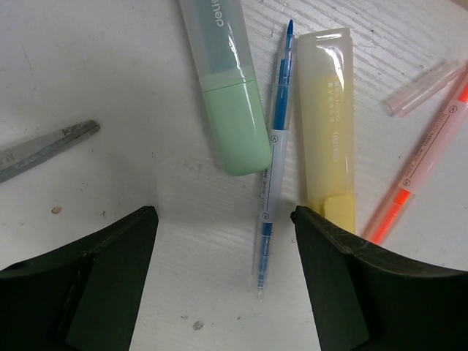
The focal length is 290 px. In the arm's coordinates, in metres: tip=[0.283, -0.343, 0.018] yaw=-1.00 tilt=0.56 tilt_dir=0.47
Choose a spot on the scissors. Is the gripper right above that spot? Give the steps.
Scissors: at (18, 159)
Spot straight below the gripper: (224, 207)
Error right in the picture ≈ -0.100 m
Error up in the picture ≈ 0.030 m
Picture right, in the arm's axes = (cos(yaw), sin(yaw)) = (cos(-1.00), sin(-1.00)) = (0.540, -0.841)
Picture up, in the arm's axes = (-sin(yaw), cos(yaw)) = (0.841, 0.540)
Move = error right * picture right + error up * picture up = -0.100 * (0.540, -0.841) + 0.030 * (0.841, 0.540) = (-0.029, 0.100) m
Target = tip + move = (0.283, -0.343) + (-0.029, 0.100) = (0.254, -0.243) m
Distance to move = sqrt((-0.029)^2 + 0.100^2) = 0.104 m
Lined up (within 0.02 m)? 0.104 >= 0.02, so no
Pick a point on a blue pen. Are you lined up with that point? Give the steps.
Blue pen: at (272, 177)
Spot straight below the gripper: (224, 207)
Error right in the picture ≈ 0.025 m
Error up in the picture ≈ 0.017 m
Picture right, in the arm's axes = (cos(yaw), sin(yaw)) = (cos(-1.00), sin(-1.00)) = (0.540, -0.841)
Picture up, in the arm's axes = (-sin(yaw), cos(yaw)) = (0.841, 0.540)
Move = error right * picture right + error up * picture up = 0.025 * (0.540, -0.841) + 0.017 * (0.841, 0.540) = (0.028, -0.012) m
Target = tip + move = (0.283, -0.343) + (0.028, -0.012) = (0.311, -0.355) m
Distance to move = sqrt(0.028^2 + (-0.012)^2) = 0.030 m
Lined up (within 0.02 m)? 0.030 >= 0.02, so no
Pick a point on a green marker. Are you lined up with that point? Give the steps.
Green marker: at (215, 23)
Spot straight below the gripper: (224, 207)
Error right in the picture ≈ -0.002 m
Error up in the picture ≈ 0.086 m
Picture right, in the arm's axes = (cos(yaw), sin(yaw)) = (cos(-1.00), sin(-1.00)) = (0.540, -0.841)
Picture up, in the arm's axes = (-sin(yaw), cos(yaw)) = (0.841, 0.540)
Move = error right * picture right + error up * picture up = -0.002 * (0.540, -0.841) + 0.086 * (0.841, 0.540) = (0.071, 0.048) m
Target = tip + move = (0.283, -0.343) + (0.071, 0.048) = (0.354, -0.295) m
Distance to move = sqrt(0.071^2 + 0.048^2) = 0.086 m
Lined up (within 0.02 m)? 0.086 >= 0.02, so no
